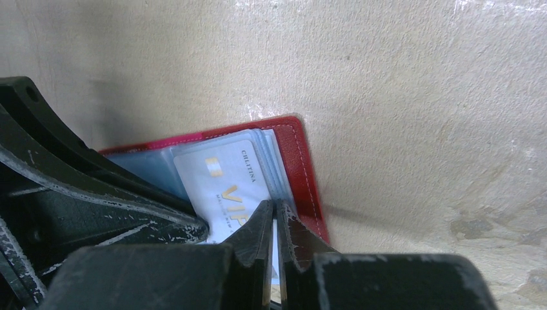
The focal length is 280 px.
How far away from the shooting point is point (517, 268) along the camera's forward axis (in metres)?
0.126

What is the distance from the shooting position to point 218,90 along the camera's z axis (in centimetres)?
14.5

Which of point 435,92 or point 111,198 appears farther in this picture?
point 111,198

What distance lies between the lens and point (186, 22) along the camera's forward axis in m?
0.136

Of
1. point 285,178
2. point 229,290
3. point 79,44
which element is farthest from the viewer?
point 79,44

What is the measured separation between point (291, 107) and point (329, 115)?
0.72 inches

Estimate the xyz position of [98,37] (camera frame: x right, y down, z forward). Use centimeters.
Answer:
(-10.4, -7.0, 16.0)

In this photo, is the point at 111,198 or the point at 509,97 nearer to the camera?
the point at 509,97

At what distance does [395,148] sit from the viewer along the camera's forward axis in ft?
0.408

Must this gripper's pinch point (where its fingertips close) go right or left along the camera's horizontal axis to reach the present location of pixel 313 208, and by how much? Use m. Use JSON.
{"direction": "right", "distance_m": 0.020}

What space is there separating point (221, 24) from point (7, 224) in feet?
0.401

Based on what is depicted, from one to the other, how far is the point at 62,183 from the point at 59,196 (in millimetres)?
14

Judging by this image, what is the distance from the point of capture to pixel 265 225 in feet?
0.334

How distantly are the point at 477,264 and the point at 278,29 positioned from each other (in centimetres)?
14.4

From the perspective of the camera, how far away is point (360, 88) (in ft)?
0.391

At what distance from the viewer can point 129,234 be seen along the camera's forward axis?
0.486 ft

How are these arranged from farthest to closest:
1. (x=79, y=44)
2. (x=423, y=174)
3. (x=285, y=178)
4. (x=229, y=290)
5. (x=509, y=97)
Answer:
(x=79, y=44)
(x=285, y=178)
(x=423, y=174)
(x=509, y=97)
(x=229, y=290)

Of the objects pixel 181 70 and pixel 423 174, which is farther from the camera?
pixel 181 70

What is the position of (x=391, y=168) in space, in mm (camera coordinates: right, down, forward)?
(52, 4, 129)

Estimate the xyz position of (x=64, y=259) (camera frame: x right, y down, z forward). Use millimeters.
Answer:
(-101, 47, 130)

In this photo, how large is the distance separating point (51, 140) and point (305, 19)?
12.9 cm

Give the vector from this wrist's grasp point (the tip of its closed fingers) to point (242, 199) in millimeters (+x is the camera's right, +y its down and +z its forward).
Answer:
(-19, -3, 11)

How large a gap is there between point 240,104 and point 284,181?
4.6 centimetres

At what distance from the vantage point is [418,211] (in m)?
0.132

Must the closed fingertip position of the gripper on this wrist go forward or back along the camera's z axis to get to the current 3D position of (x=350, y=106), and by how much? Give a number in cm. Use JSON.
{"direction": "back", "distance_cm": 2.4}

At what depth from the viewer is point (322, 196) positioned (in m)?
0.149

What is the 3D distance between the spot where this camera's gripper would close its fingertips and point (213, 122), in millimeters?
58
